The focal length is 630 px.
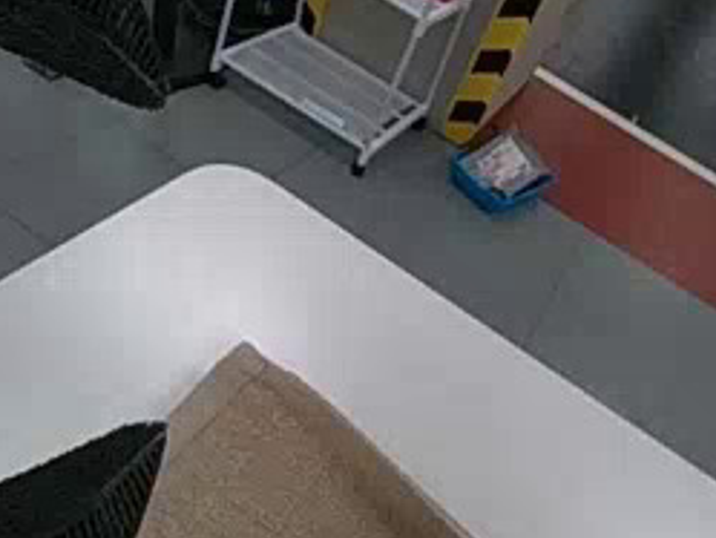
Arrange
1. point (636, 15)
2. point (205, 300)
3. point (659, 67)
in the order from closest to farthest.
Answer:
point (205, 300), point (659, 67), point (636, 15)

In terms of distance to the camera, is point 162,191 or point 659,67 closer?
point 162,191

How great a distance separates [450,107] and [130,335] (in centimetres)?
180.8

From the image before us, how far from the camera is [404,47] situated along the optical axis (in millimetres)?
1967

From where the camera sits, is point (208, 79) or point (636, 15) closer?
point (208, 79)

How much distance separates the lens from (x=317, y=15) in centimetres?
206.8

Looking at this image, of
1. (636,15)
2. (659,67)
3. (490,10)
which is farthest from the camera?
(636,15)

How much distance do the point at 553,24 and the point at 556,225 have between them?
30.86 inches

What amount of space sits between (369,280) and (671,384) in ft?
4.876

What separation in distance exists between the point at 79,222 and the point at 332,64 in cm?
97.8

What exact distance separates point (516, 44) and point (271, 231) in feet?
5.392

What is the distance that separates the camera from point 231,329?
0.348 m

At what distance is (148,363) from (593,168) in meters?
2.244

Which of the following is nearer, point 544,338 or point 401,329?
point 401,329

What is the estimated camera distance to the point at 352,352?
1.184ft

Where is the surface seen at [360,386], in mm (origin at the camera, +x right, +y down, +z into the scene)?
(2, 65, 347)

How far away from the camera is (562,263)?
181.1 centimetres

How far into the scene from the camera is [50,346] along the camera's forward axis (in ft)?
1.031

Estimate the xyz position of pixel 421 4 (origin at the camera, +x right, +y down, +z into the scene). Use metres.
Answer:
(0.161, -0.668, 1.555)

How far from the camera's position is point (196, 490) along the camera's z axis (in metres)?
0.273

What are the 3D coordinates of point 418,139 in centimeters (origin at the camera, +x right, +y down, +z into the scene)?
(20.2, -42.6, 203.8)

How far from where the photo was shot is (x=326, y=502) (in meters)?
0.283

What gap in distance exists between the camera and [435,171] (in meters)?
1.939
